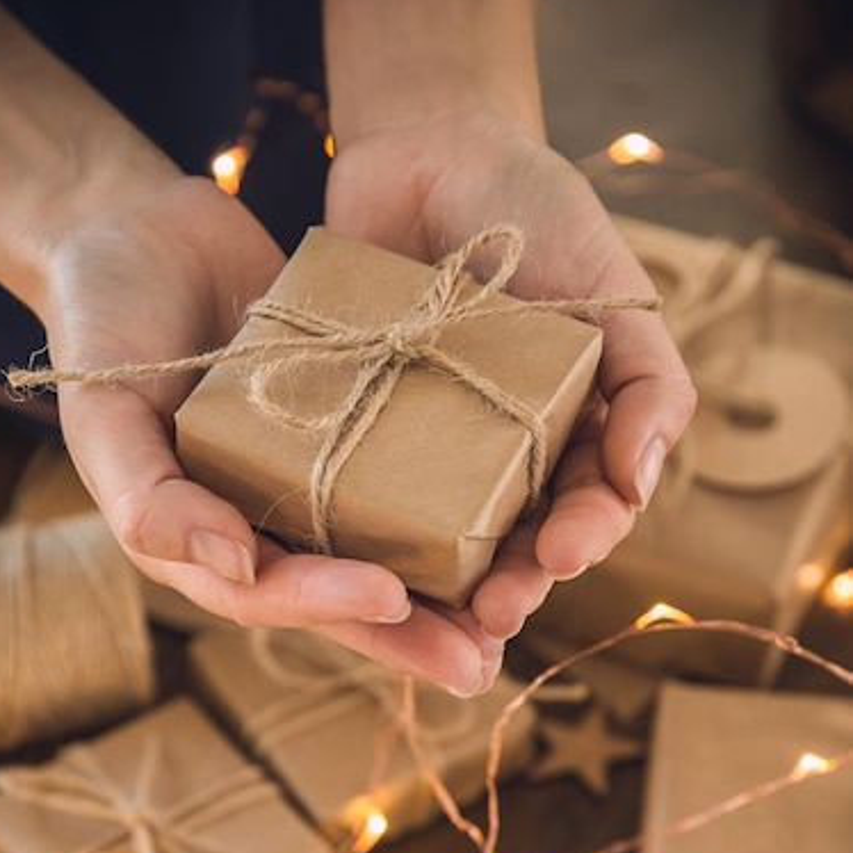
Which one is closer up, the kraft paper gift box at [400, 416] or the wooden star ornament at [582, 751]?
The kraft paper gift box.

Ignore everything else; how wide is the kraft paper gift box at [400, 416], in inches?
About 4 in.

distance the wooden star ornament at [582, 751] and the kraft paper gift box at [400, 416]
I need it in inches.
About 9 in.

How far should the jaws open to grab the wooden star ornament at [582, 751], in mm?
About 40 mm.

